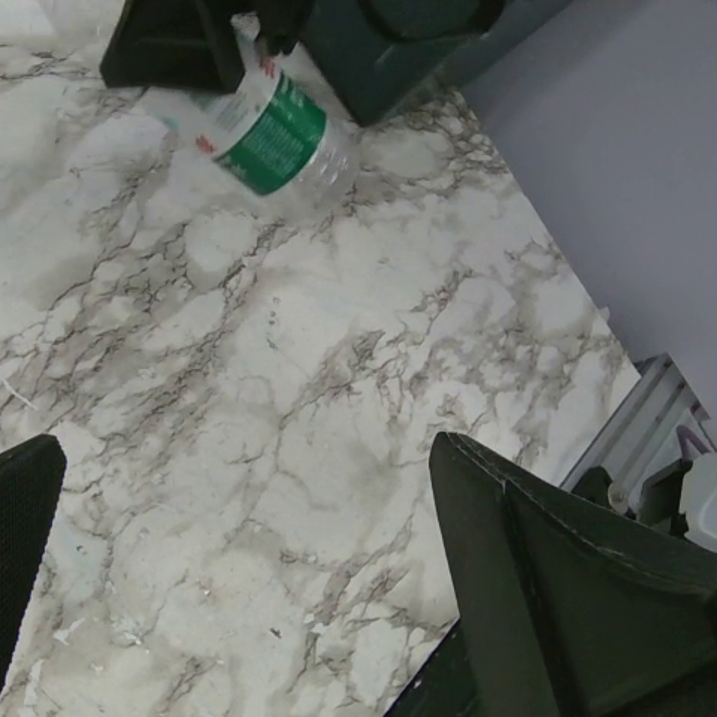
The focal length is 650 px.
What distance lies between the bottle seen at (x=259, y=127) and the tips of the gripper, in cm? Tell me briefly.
Distance from the claw tips to the bottle seen at (x=259, y=127) is estimated at 25 cm.
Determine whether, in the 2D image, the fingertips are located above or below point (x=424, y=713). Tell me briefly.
The fingertips appear above point (x=424, y=713) in the 2D image.
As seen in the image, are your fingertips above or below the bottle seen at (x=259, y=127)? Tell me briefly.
The fingertips appear below the bottle seen at (x=259, y=127) in the image.
